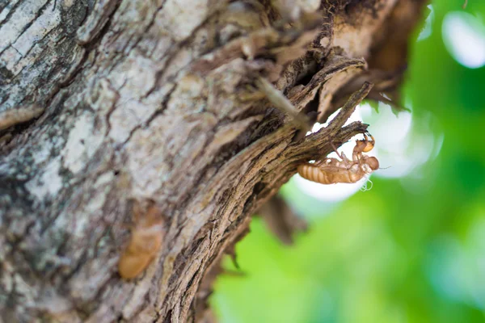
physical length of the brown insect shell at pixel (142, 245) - 1.0 inches
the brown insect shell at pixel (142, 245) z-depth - 8.7 inches
